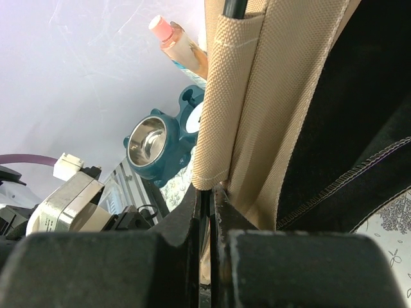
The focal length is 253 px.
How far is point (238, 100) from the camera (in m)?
0.098
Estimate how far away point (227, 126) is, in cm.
10.4
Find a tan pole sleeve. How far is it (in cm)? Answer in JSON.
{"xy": [221, 96], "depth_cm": 9.5}
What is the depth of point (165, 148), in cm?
51.8
